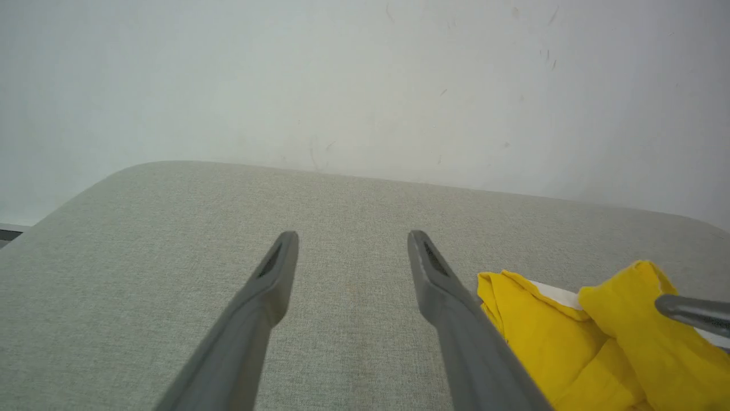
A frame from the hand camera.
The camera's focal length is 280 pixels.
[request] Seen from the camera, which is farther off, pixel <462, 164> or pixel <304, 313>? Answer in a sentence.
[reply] Of pixel <462, 164> and pixel <304, 313>, the more distant from the viewpoint is pixel <462, 164>.
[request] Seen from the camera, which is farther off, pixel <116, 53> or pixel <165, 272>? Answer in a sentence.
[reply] Of pixel <116, 53> and pixel <165, 272>, the more distant from the viewpoint is pixel <116, 53>.
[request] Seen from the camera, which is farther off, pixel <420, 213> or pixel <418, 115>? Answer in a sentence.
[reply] Of pixel <420, 213> and pixel <418, 115>, the more distant from the viewpoint is pixel <418, 115>.
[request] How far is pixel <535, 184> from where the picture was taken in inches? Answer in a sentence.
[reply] The distance from the camera to pixel <535, 184> is 24.8 inches.
